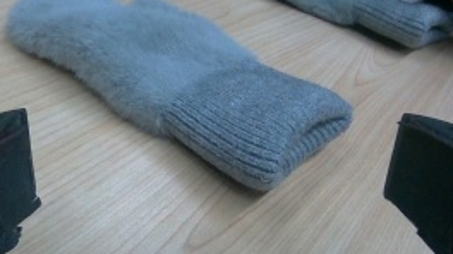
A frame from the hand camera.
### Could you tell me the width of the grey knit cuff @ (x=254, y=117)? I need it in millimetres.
roughly 65 mm

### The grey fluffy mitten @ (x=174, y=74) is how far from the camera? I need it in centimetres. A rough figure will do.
Roughly 21 cm.

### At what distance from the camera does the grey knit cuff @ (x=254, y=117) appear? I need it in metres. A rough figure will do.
About 0.17 m from the camera.

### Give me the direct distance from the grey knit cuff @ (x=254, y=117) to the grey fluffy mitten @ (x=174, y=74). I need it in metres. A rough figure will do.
Around 0.06 m, point to point.

